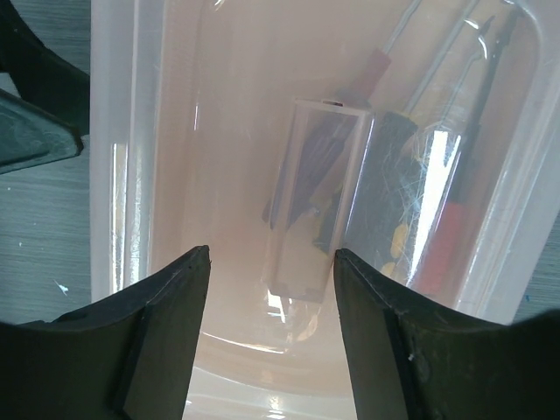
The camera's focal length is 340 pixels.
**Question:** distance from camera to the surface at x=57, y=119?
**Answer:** Roughly 15.5 centimeters

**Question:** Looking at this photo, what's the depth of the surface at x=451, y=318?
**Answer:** Roughly 7.3 centimeters

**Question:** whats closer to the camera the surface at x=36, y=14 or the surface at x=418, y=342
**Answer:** The surface at x=418, y=342

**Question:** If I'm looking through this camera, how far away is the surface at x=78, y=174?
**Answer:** Roughly 36.4 centimeters

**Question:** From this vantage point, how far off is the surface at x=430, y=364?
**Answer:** Roughly 5.8 centimeters

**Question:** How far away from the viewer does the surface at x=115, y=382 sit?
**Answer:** Roughly 6.7 centimeters

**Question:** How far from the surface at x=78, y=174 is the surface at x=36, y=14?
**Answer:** Roughly 15.3 centimeters

